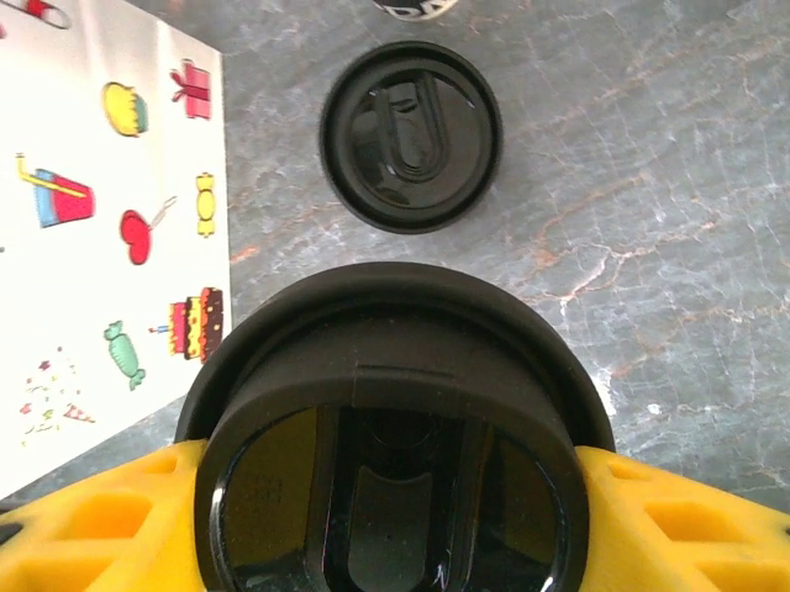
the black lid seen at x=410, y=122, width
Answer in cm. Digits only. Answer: 8.6
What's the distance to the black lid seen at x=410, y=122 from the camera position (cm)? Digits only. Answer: 21.8
